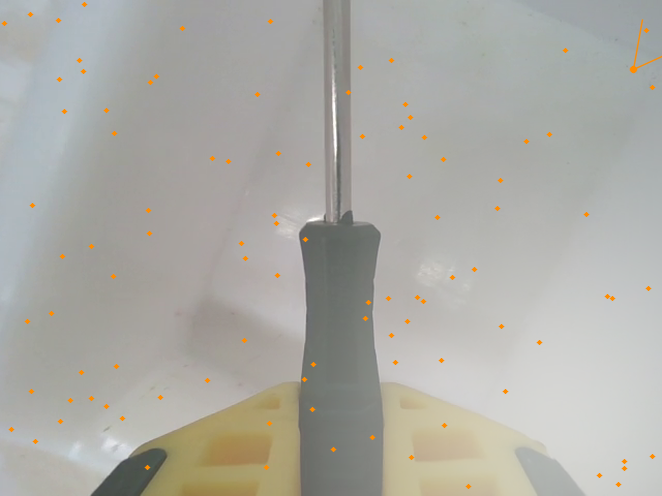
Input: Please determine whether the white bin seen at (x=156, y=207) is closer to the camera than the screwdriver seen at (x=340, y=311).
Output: no
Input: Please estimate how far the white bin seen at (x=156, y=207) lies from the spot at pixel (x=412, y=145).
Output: 8.8 centimetres
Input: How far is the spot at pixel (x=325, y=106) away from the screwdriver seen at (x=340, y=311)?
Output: 7.7 centimetres
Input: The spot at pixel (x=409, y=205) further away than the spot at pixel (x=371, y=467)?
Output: yes
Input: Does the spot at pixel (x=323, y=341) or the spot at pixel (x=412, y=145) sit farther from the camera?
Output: the spot at pixel (x=412, y=145)
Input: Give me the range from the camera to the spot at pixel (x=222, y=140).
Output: 13.5 centimetres
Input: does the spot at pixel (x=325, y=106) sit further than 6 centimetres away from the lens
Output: yes
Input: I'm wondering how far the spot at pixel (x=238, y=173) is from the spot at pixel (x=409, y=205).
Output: 5.7 centimetres
